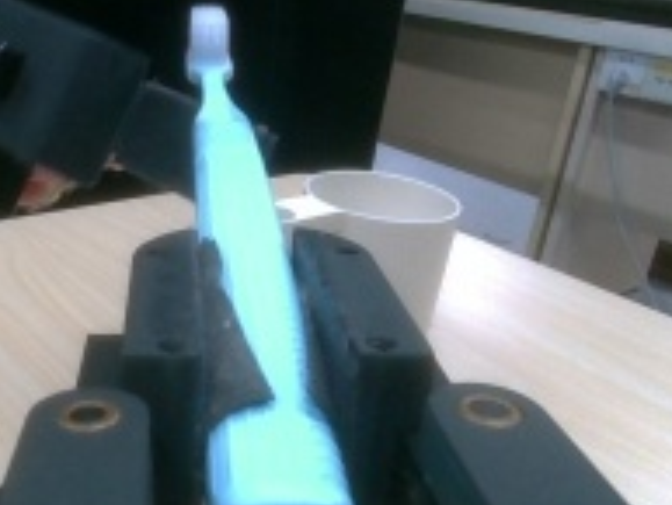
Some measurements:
**Can you tell if the surface at (631,19) is more than 70 cm away from the camera?
1. No 2. Yes**
2

**For this image, determine the depth of the surface at (597,74).
1. 229.4 cm 2. 103.1 cm 3. 153.8 cm 4. 69.1 cm**
3

**Given the surface at (186,377) and the surface at (360,116), return the one closer to the camera.
1. the surface at (186,377) 2. the surface at (360,116)**
1

**I'd like the distance from the camera to the surface at (593,343).
1. 98.1 cm 2. 400.4 cm 3. 48.6 cm 4. 198.2 cm**
3

**quick check: the surface at (273,482) or the surface at (530,332) closer to cam?
1. the surface at (530,332) 2. the surface at (273,482)**
2

**In three-dimensional space, how far apart are the surface at (530,332) and the surface at (593,343)?
1. 3.5 cm 2. 1.7 cm**
1

